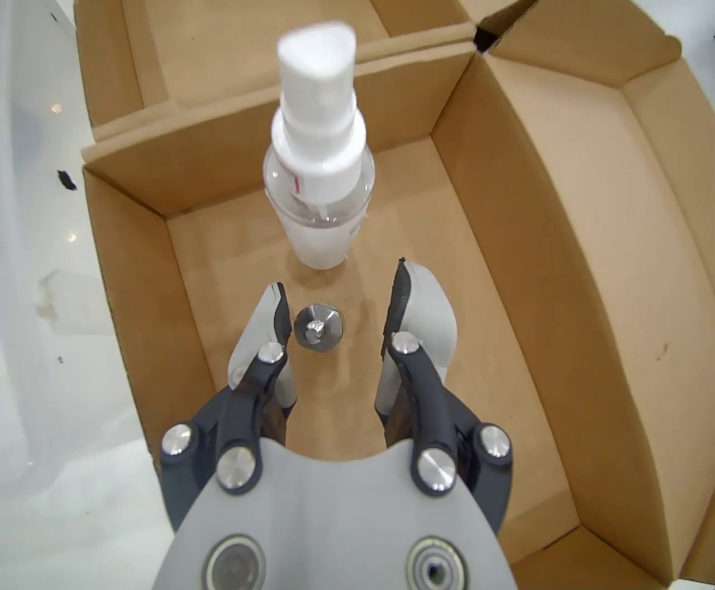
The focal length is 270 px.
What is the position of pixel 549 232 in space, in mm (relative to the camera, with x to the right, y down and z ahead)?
(107, -28, 137)

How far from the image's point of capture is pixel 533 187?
137 mm

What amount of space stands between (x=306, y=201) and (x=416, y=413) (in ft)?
0.227

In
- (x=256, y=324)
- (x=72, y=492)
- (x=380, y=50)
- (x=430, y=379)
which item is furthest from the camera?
(x=72, y=492)

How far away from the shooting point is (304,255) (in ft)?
0.465

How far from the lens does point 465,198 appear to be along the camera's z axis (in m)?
0.187

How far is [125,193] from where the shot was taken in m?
0.142

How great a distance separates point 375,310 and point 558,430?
5.92 inches

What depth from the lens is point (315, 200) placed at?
0.083 meters

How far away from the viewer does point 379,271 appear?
183 millimetres

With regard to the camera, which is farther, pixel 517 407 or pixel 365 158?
pixel 517 407

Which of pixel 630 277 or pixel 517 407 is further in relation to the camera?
pixel 517 407

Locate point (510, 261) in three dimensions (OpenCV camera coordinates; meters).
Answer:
(0.104, -0.015, 0.169)

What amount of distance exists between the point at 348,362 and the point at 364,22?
0.879 feet

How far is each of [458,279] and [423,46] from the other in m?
0.137

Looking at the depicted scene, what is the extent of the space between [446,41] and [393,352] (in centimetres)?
16.3

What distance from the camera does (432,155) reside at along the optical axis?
7.69 inches

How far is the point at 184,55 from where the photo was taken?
0.194 meters

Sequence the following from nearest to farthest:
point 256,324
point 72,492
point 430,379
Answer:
point 430,379 < point 256,324 < point 72,492

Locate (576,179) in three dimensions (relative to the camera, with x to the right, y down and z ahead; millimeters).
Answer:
(123, -57, 136)

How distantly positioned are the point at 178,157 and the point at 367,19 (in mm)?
197

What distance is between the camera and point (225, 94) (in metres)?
0.124

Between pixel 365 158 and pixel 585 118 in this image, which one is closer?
pixel 365 158
